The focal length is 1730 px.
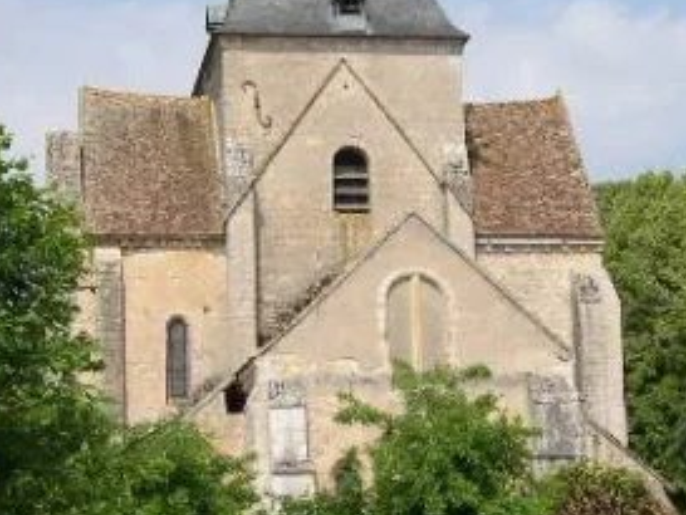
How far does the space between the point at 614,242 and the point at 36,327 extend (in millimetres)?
37155

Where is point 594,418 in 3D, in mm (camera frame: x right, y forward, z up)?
(5136, 35472, -3288)

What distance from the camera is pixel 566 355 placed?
29898 millimetres

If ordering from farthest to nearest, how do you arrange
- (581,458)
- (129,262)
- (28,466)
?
(129,262)
(581,458)
(28,466)

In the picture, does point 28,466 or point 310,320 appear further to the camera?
point 310,320

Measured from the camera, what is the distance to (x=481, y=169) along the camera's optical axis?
38124 millimetres

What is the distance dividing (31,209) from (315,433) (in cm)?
1831

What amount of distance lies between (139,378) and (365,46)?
28.3 ft

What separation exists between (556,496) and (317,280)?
14733mm

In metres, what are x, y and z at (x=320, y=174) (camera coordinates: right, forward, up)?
(-0.47, 36.19, 1.73)

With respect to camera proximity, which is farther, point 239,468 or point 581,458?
point 581,458

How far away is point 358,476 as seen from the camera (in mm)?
20758

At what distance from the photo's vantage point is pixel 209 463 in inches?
849

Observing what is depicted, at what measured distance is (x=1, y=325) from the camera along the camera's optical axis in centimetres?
1061

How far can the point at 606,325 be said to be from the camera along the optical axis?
3602 cm

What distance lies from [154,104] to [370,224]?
5.71 m

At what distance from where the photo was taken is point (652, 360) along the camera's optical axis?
4176 centimetres

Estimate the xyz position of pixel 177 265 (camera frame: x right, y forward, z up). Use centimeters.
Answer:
(-340, 3548, -15)

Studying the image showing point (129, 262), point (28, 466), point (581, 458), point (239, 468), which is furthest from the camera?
point (129, 262)

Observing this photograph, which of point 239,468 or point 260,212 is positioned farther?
point 260,212

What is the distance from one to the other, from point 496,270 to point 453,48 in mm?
4941

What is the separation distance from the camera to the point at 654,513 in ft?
73.6

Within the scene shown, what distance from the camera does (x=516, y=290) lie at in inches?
1438
